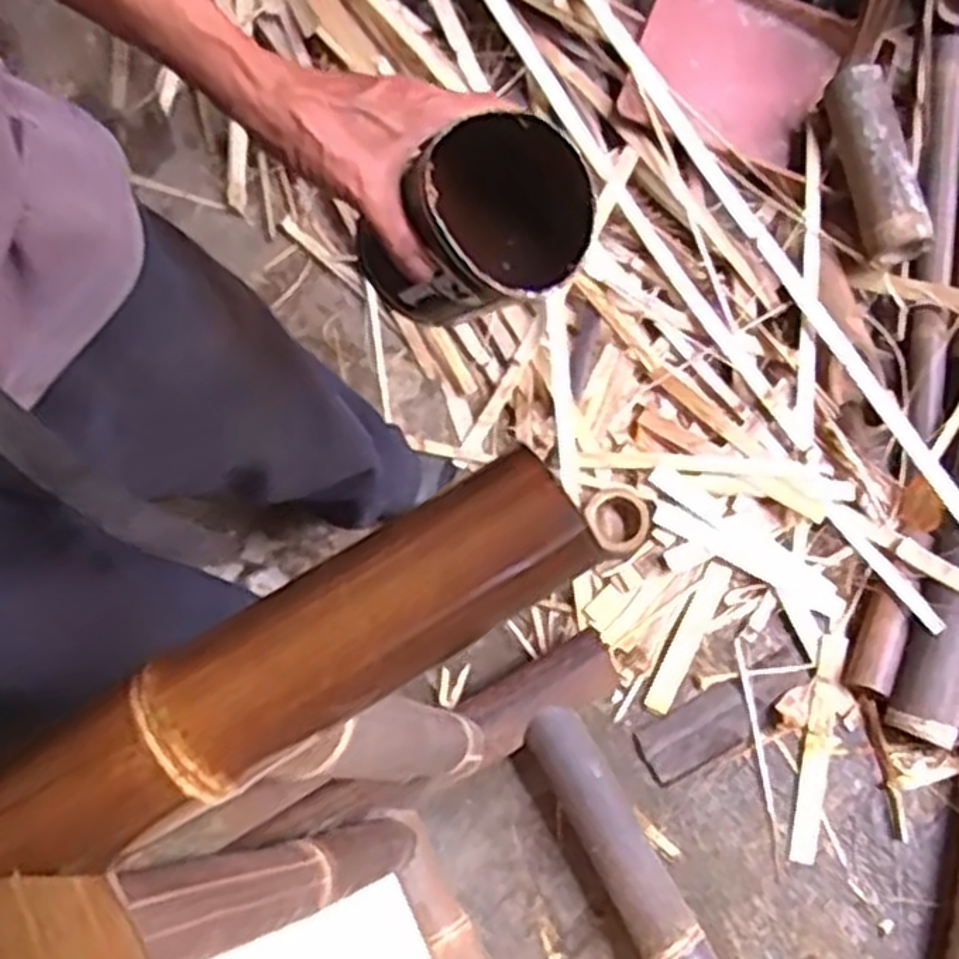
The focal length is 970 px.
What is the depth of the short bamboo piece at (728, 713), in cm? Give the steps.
Endpoints: (642, 762), (804, 674)
True span ≈ 23.1 cm
Span in pixels = √((804 - 642)² + (762 - 674)²) = 184 px
Depth = focal length × true span / span in pixels = 970 × 23.1 / 184 = 121.8 cm
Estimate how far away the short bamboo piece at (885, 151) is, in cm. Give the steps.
Endpoints: (848, 66), (905, 260)
True span ≈ 27.1 cm
Span in pixels = √((905 - 848)² + (260 - 66)²) = 202 px
Depth = focal length × true span / span in pixels = 970 × 27.1 / 202 = 130.1 cm
